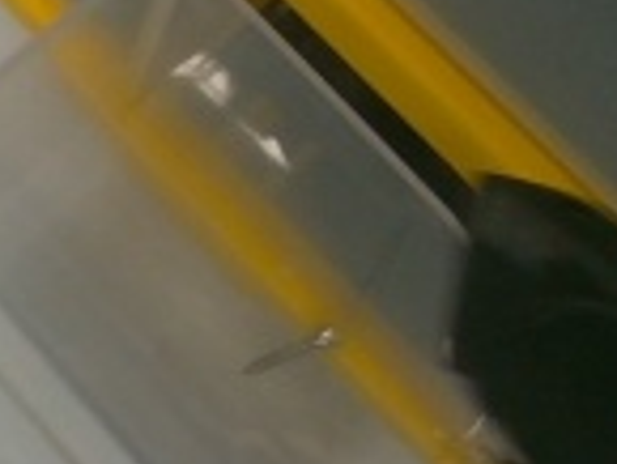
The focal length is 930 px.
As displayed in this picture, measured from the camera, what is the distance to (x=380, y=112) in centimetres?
15.0

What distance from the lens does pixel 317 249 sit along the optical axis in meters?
0.210

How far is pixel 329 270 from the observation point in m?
0.216

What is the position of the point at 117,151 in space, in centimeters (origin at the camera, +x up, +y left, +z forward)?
(2.1, 5.1, 24.2)

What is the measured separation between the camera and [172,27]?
17.2 cm

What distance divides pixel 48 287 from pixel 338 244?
0.078 meters

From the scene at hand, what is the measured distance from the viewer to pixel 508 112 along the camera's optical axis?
0.137m

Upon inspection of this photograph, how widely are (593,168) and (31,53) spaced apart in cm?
15.6

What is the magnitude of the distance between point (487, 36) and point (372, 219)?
0.055 metres

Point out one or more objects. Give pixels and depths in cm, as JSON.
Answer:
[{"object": "drawer", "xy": [197, 385], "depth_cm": 23.9}]

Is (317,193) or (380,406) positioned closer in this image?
(317,193)

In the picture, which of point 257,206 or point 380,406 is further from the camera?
point 380,406

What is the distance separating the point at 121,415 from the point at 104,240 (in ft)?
0.147

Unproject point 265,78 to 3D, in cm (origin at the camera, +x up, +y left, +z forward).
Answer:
(2.7, 0.8, 16.2)

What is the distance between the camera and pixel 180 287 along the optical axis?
0.242m

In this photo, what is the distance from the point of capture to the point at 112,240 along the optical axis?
239mm

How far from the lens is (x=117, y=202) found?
0.241m
